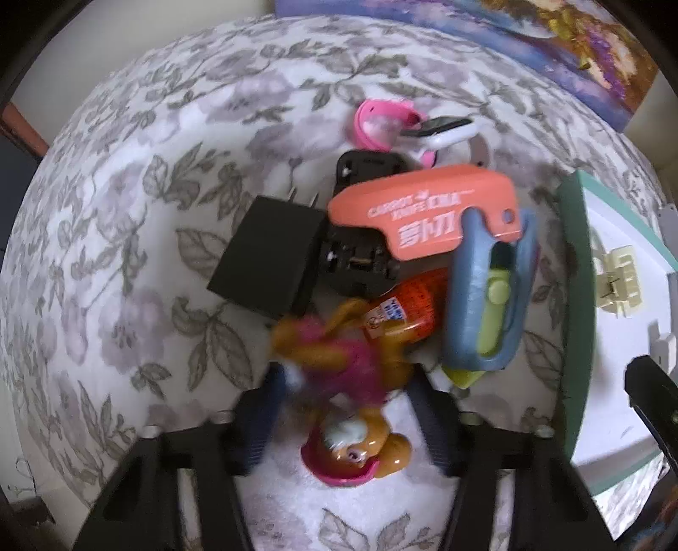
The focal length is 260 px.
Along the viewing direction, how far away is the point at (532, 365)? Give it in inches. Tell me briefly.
The point at (532, 365) is at a depth of 4.8 in.
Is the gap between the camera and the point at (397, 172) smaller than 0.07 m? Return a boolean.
false
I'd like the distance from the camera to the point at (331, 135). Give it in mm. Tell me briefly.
Relative to the camera, the point at (331, 135) sits at a depth of 147 mm.
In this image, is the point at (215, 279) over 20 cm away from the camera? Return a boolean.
false
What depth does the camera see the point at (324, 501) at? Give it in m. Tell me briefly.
The range from the camera to the point at (324, 501) is 0.109 m.
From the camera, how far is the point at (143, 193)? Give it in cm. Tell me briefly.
From where the picture was taken, the point at (143, 193) is about 14.3 cm away.
